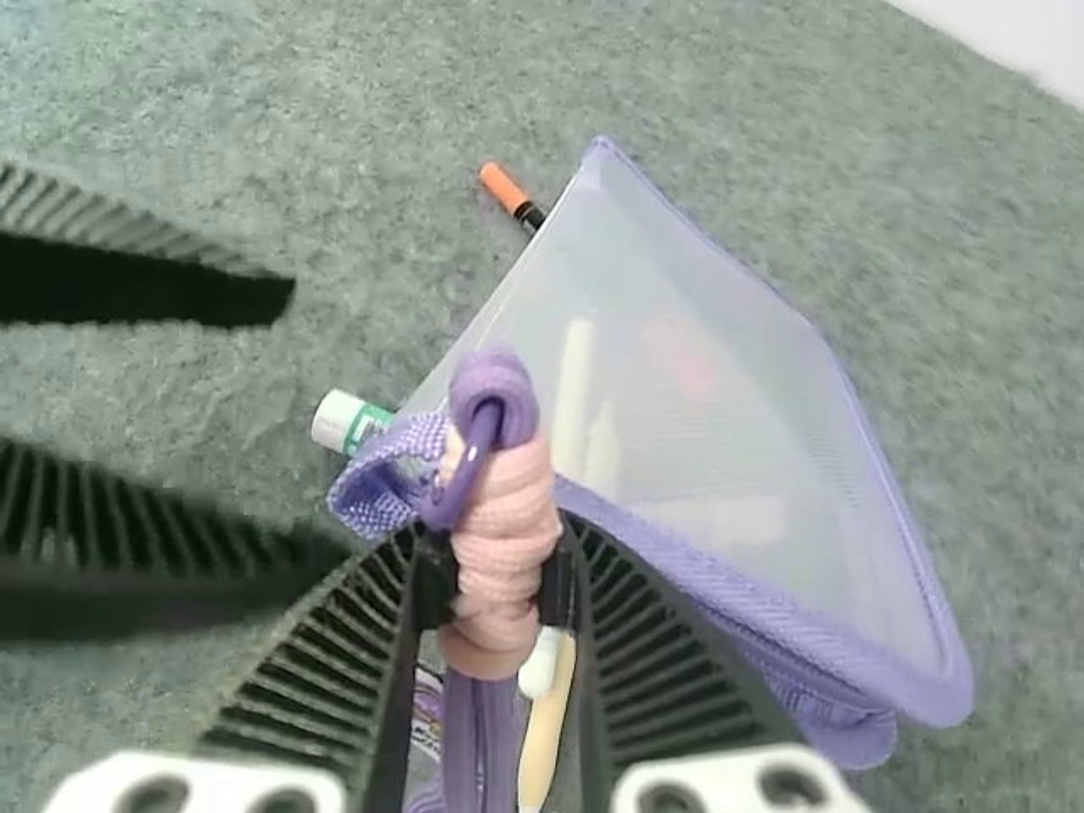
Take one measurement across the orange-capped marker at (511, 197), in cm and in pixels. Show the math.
Real size ≈ 3.9 cm
Edge pixels: (483, 166), (539, 227)
Size in the image = sqrt((539 - 483)^2 + (227 - 166)^2) = 83 px
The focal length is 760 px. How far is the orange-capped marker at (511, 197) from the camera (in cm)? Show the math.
Distance = focal length * real size / size in the image = 760 * 3.9 / 83 = 35.7 cm
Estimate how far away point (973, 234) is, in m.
0.371
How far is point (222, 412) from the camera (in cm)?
28.0
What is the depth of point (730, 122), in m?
0.389
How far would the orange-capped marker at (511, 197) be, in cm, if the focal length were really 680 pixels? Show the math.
Distance = focal length * real size / size in the image = 680 * 3.9 / 83 = 32.0 cm
